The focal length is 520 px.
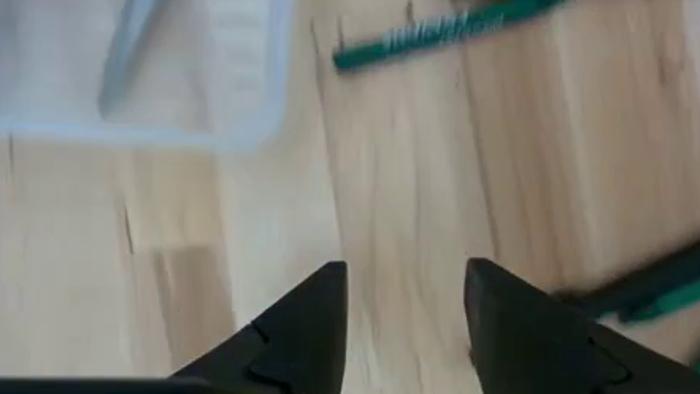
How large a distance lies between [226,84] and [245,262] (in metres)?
0.067

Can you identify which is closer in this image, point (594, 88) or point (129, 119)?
point (594, 88)

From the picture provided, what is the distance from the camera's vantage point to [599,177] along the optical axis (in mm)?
176

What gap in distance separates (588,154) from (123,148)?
0.570 feet

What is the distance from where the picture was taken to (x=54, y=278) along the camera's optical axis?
0.205m

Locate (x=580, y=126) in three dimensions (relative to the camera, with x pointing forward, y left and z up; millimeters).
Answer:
(178, -81, 25)

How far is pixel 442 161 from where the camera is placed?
0.605ft

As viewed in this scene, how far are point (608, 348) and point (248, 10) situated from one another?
0.566ft

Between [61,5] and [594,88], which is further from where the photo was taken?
[61,5]

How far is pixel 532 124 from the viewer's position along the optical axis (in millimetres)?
180

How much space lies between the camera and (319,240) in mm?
190

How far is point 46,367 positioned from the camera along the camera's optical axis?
0.204 meters

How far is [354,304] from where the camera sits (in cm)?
18.7

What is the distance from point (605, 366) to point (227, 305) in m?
0.154

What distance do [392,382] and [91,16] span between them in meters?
0.180

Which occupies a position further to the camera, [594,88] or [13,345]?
[13,345]

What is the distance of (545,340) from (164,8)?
0.186 m

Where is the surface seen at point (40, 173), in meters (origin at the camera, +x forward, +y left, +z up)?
(0.207, 0.124, 0.009)

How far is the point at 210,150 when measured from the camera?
0.197 m

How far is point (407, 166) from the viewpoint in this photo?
186 mm

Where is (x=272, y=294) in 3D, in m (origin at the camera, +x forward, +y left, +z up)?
(0.191, 0.029, -0.036)
